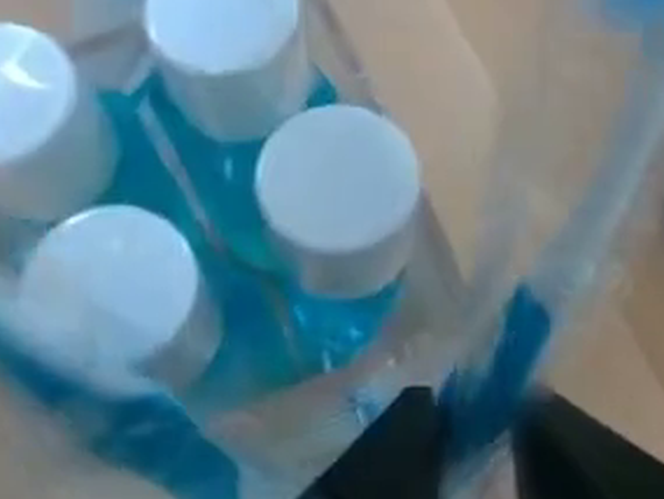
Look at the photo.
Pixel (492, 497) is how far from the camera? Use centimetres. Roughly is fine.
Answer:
about 17 cm
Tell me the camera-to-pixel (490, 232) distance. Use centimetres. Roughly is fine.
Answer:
about 20 cm
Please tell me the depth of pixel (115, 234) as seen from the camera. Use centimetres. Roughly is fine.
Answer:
about 11 cm
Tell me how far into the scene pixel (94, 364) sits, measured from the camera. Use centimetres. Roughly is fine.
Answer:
about 11 cm
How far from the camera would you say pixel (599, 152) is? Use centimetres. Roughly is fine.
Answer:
about 21 cm
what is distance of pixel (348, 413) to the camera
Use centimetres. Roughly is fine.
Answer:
about 18 cm
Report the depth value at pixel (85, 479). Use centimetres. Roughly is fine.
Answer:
about 18 cm
